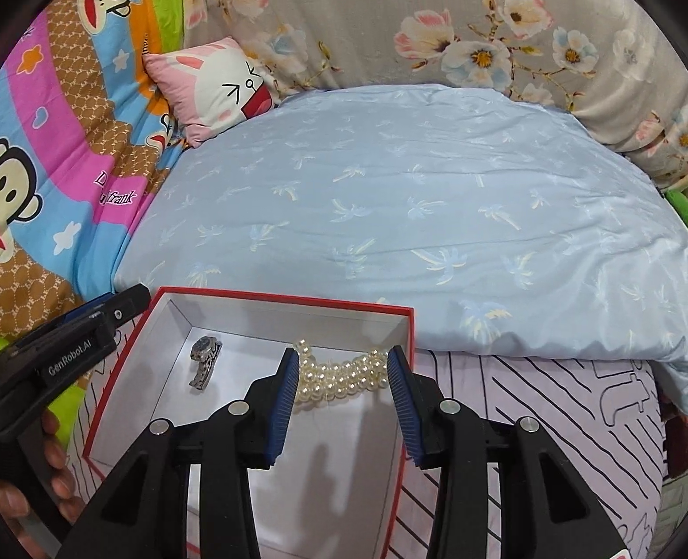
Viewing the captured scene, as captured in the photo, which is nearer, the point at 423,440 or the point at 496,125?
the point at 423,440

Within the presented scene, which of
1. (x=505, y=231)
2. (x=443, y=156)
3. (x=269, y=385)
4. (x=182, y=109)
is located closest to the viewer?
(x=269, y=385)

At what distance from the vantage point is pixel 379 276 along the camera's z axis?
232 mm

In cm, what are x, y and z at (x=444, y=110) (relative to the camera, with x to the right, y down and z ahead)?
(25.0, -42.4, 56.0)

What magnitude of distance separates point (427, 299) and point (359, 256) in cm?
7.6

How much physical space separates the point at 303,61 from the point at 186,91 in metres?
0.385

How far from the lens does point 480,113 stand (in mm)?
539

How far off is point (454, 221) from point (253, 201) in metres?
0.248

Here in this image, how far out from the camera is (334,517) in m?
0.135

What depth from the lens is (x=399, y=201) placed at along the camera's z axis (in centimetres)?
30.2

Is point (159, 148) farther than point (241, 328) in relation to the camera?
Yes

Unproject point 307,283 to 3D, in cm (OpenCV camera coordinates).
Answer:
(-3.2, 0.4, 23.7)

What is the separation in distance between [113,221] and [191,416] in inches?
13.96

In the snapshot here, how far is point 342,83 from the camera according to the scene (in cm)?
72.5

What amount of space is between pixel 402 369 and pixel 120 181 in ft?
1.925

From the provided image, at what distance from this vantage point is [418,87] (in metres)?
0.655

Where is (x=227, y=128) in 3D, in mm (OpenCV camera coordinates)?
(-324, -427, 636)

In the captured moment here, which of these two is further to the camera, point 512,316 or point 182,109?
point 182,109

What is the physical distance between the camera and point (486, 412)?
171mm

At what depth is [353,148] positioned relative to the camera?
0.418 metres

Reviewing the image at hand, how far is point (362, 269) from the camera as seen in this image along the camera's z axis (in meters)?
0.240

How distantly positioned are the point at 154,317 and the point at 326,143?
392 millimetres

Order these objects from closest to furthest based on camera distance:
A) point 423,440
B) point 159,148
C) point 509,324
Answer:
point 423,440, point 509,324, point 159,148
